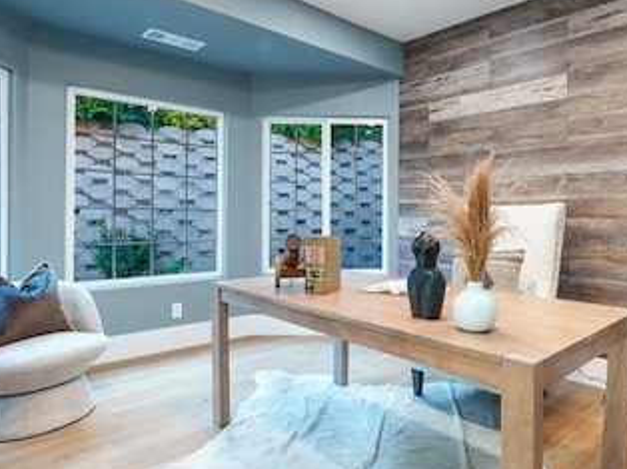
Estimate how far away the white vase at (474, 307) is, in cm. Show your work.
Edges: (474, 281), (474, 333)
Real size ≈ 15.4 cm
Size in pixels = 333 - 281 = 52 px
Focal length ≈ 460 px
Distance from the camera = focal length * real size / size in pixels = 460 * 15.4 / 52 = 136.2 cm
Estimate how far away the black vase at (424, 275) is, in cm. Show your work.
Edges: (426, 230), (426, 320)
Real size ≈ 30.2 cm
Size in pixels = 320 - 230 = 90 px
Distance from the camera = focal length * real size / size in pixels = 460 * 30.2 / 90 = 154.4 cm
